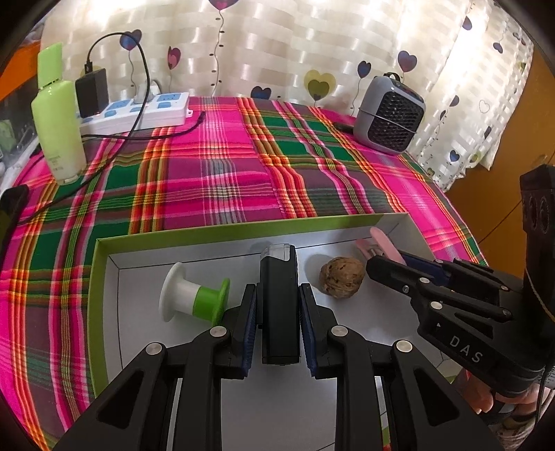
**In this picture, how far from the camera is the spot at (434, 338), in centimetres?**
7 centimetres

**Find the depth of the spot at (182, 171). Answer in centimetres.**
18 centimetres

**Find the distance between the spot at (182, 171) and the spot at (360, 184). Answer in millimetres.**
191 millimetres

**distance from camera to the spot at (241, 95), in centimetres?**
34 centimetres

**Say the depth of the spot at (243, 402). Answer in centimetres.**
9 centimetres

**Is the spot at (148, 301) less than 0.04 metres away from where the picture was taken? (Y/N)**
N

